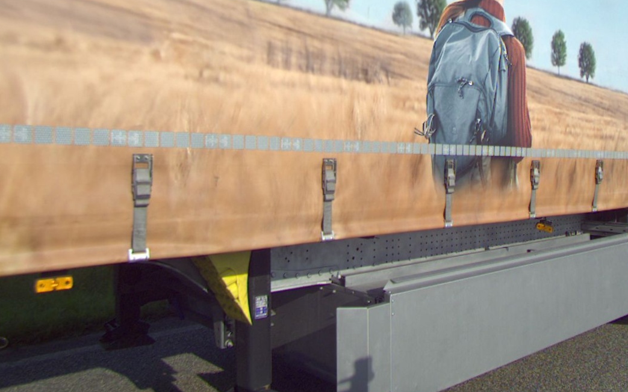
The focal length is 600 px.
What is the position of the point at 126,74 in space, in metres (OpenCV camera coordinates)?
(-0.72, -0.45, 2.34)

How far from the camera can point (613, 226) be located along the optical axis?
15.8 ft

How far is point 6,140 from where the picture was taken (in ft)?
5.77

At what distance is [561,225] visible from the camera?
15.4ft

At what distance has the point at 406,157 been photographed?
3118 millimetres

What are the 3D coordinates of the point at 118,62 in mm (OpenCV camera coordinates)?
(-755, -501, 2361)

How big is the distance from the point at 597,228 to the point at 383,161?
273cm

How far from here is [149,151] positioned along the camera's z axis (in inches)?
86.4

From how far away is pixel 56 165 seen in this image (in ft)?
7.44

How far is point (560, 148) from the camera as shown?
139 inches

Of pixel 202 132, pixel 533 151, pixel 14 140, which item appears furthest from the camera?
pixel 533 151

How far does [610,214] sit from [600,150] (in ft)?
3.79

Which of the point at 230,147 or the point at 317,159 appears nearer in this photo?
the point at 230,147

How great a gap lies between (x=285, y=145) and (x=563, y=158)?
8.12 feet

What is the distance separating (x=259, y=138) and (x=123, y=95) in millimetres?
544

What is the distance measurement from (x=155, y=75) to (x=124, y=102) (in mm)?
189

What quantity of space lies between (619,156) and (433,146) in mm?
1905

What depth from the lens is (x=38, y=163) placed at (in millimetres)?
2221

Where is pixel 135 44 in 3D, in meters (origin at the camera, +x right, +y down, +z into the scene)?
(-0.71, -0.58, 2.41)

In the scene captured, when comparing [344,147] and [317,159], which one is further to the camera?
[317,159]

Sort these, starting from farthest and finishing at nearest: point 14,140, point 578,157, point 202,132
point 578,157 → point 202,132 → point 14,140

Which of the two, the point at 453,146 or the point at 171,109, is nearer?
the point at 171,109

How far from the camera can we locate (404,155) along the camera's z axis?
9.85 feet
